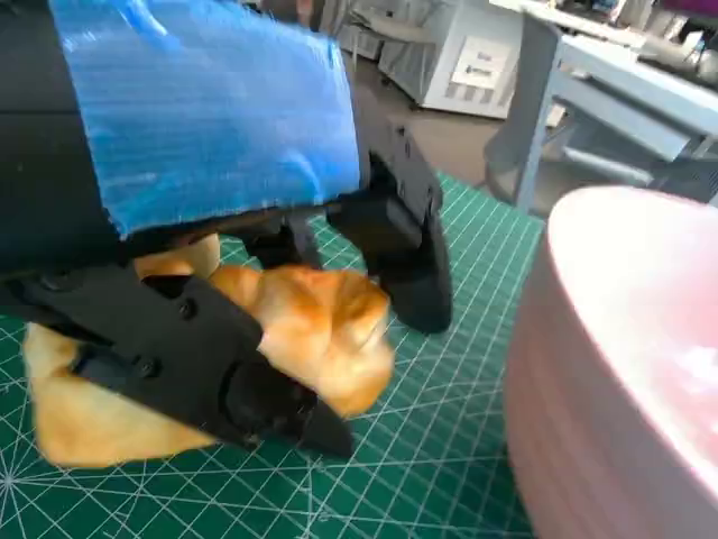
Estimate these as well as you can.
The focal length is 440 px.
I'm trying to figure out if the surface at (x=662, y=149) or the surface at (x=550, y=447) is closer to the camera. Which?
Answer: the surface at (x=550, y=447)
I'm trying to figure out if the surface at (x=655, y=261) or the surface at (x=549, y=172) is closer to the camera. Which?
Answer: the surface at (x=655, y=261)
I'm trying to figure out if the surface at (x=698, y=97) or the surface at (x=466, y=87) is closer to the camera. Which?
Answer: the surface at (x=698, y=97)
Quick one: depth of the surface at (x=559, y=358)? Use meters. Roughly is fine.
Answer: 0.10 m
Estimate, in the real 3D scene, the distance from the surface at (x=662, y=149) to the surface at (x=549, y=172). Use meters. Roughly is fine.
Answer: 0.26 m
